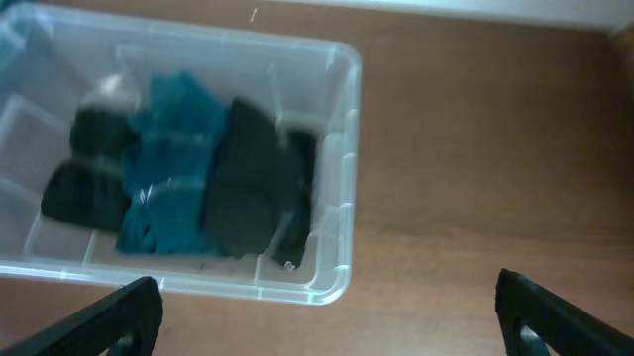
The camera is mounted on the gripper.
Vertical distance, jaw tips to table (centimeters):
31.9
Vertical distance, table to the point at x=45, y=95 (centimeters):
7.3
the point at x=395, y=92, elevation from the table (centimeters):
0.0
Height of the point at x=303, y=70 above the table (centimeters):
10.2
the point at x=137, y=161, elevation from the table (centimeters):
8.4
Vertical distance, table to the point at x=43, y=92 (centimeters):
7.6
